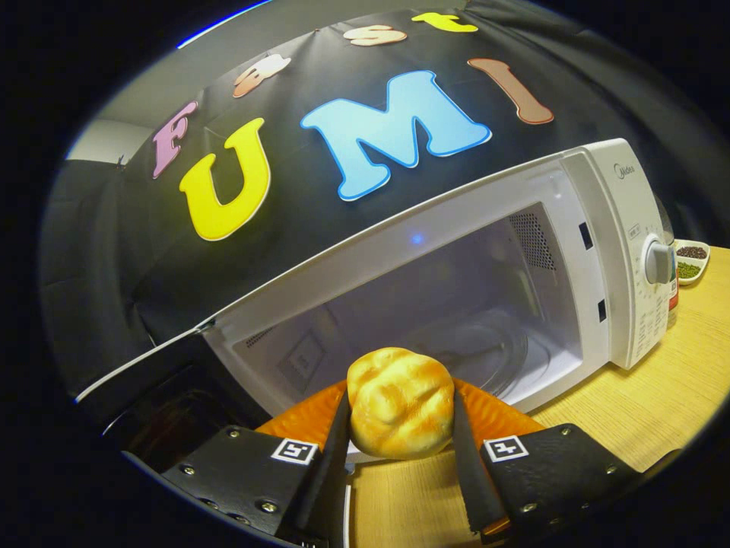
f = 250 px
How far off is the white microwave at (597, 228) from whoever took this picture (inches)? 4.7 inches
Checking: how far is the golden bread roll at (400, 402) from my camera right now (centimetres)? 9.8 centimetres
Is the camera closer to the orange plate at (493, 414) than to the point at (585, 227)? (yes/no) yes
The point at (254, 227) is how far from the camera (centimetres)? 51.5 centimetres
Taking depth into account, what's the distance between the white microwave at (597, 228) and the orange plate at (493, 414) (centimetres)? 16.2 centimetres
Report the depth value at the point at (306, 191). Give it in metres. 0.488 metres
